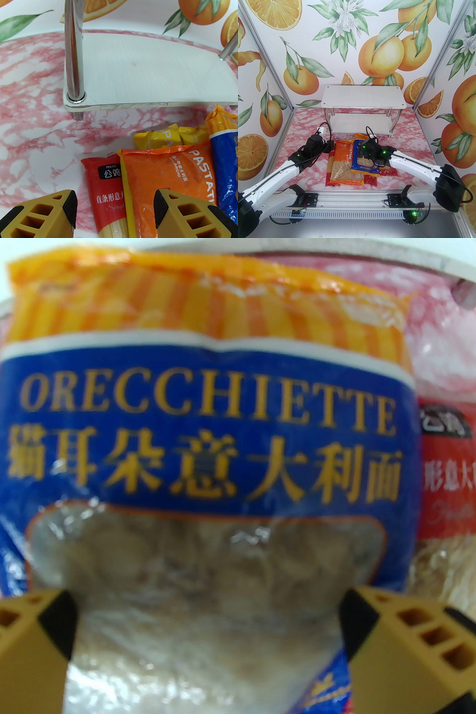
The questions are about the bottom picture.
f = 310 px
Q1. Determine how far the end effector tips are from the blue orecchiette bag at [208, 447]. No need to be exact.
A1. It measures 5 centimetres.

